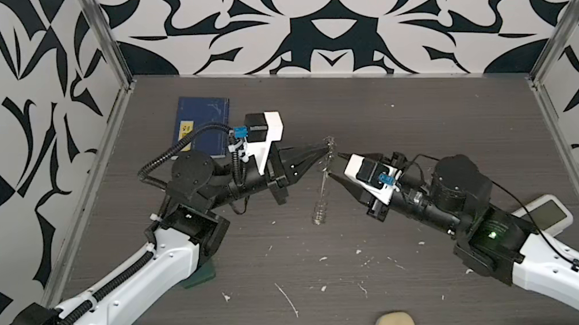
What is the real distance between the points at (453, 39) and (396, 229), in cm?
55.5
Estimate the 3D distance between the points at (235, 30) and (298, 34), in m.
0.166
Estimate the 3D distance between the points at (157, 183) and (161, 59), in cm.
75.4
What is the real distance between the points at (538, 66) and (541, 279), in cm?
88.2
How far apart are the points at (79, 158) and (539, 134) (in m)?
1.158
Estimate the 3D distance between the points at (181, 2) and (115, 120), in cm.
38.2
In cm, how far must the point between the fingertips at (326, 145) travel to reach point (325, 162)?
2.6
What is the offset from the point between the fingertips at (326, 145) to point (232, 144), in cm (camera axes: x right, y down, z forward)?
-12.8, -0.6, -8.1
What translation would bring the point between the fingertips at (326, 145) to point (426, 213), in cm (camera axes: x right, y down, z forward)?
13.5, 8.9, -6.6
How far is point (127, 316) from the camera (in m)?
0.491
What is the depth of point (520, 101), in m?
1.227
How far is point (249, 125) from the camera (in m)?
0.565
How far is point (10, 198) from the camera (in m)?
0.811
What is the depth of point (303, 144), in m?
0.649
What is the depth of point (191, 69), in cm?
126.7
